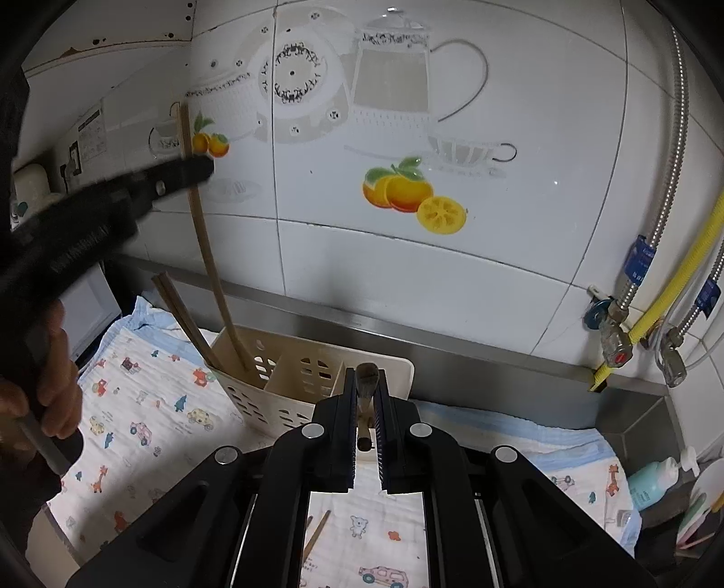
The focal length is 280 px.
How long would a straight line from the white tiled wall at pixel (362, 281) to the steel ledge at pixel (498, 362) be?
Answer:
18.9 cm
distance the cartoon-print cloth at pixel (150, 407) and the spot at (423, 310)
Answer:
42.7 cm
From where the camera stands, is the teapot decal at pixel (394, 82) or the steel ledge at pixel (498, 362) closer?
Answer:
the teapot decal
